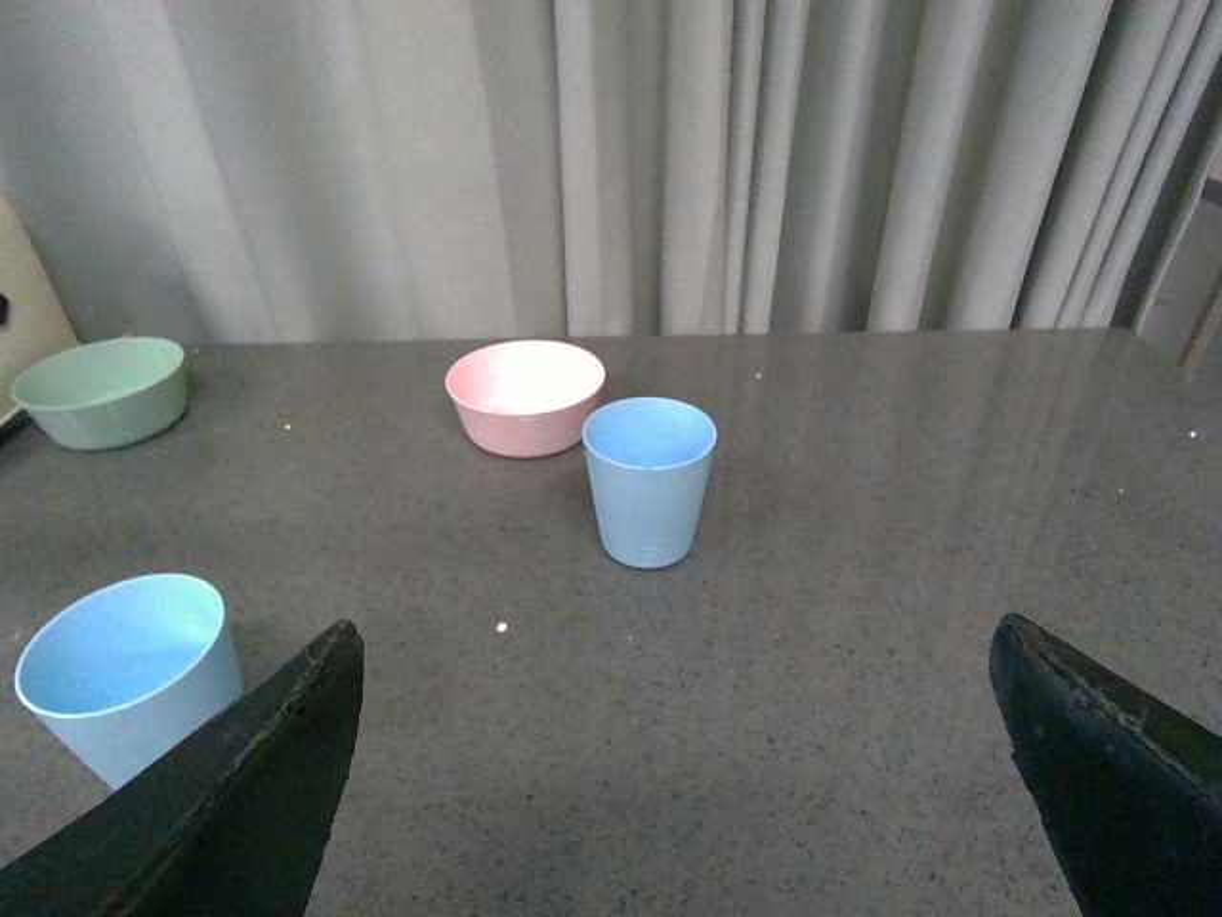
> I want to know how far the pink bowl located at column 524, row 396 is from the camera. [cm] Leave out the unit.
61.9
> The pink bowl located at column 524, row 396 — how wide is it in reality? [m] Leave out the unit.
0.112
